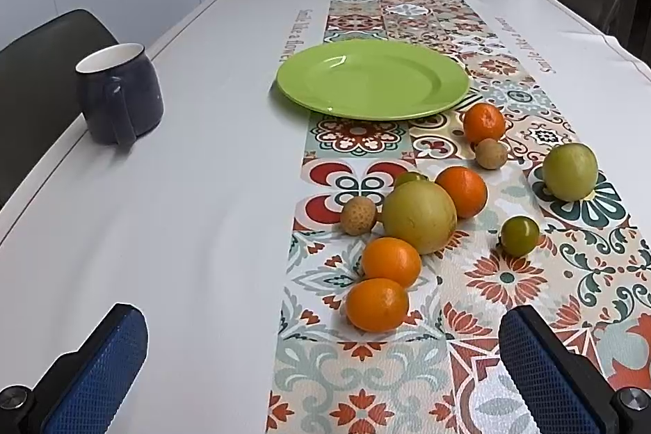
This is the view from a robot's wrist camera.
Width of the large yellow-green fruit located at (418, 211) please. [m]
~0.048 m

Which of the black mug located at (117, 79) and the large yellow-green fruit located at (418, 211) is at the front, depth-wise?
the large yellow-green fruit

